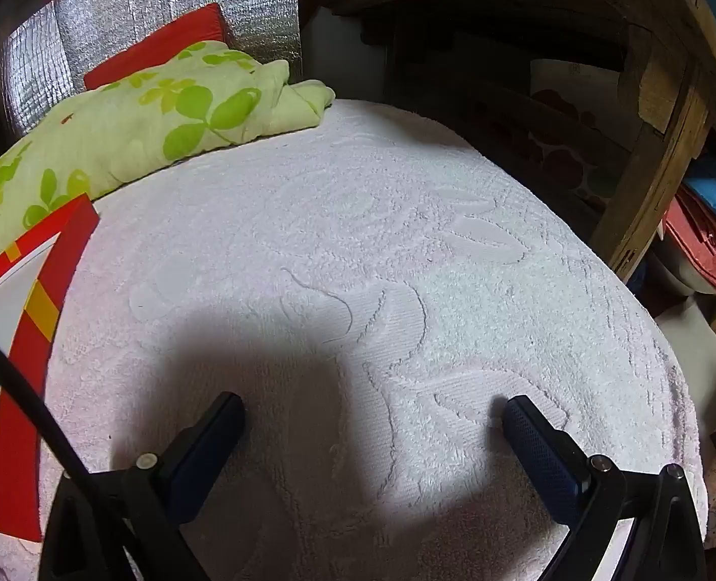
<question>Let me know the depth of pixel (193, 171). Roughly is fine.</question>
<answer>251mm.</answer>
<question>Estimate, in the real 3D scene, the distance from pixel (259, 473) to pixel (267, 159). Roughly is fine.</question>
<answer>244mm.</answer>
<question>please estimate depth for pixel (267, 159)
Roughly is fine.</question>
<answer>250mm.</answer>
<question>How far is pixel (166, 155) from where the picture was taken? Roughly is fine.</question>
<answer>252mm.</answer>
<question>How far back from the lens is pixel (156, 88)? Roughly is fine.</question>
<answer>226mm.</answer>
<question>Is pixel (259, 473) less than 200mm from the camera?</question>
<answer>Yes.</answer>
